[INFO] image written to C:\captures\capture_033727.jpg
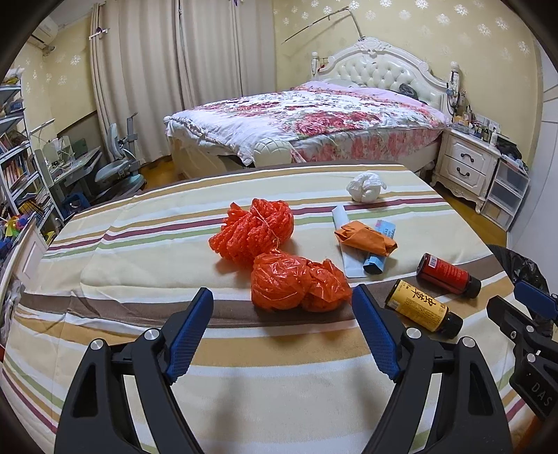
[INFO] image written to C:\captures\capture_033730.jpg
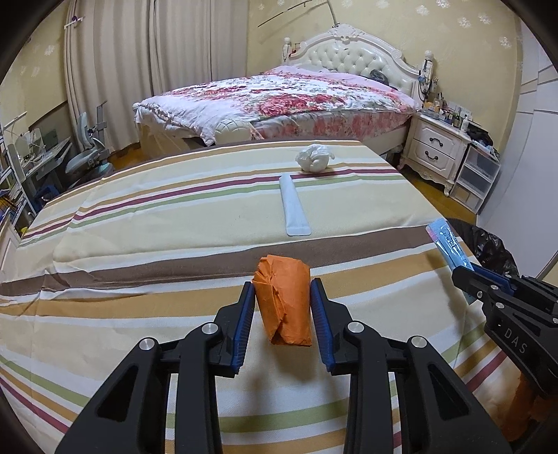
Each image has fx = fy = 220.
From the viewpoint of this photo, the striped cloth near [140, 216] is 22.2cm away.
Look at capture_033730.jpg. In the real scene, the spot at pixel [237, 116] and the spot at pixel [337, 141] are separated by 30.1cm, point to point.
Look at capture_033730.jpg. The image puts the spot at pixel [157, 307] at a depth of 14.5cm.
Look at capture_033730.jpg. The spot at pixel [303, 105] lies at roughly 64.8cm from the camera.
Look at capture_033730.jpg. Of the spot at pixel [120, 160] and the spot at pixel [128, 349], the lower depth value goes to the spot at pixel [128, 349].
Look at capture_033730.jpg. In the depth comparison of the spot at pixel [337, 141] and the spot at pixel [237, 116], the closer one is the spot at pixel [337, 141].
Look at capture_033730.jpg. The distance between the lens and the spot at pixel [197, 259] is 18.0cm.
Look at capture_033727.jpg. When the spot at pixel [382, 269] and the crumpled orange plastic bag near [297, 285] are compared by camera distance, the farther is the spot at pixel [382, 269].
